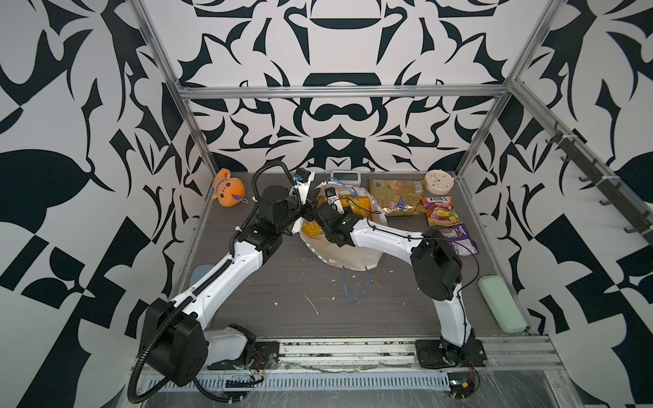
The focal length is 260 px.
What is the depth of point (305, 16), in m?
0.784
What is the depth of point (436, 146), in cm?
118.1
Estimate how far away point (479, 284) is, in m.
0.875
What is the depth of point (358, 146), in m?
1.170
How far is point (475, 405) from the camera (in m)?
0.681
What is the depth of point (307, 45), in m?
0.848
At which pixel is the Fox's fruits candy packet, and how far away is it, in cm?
(439, 211), 105.5 cm
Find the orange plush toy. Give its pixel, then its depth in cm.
(233, 191), 105.0 cm
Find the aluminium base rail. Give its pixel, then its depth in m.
(300, 366), 0.739 m
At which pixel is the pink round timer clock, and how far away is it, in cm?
(438, 182), 116.7 cm
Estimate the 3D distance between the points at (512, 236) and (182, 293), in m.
1.051
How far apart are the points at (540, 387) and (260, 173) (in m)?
0.938
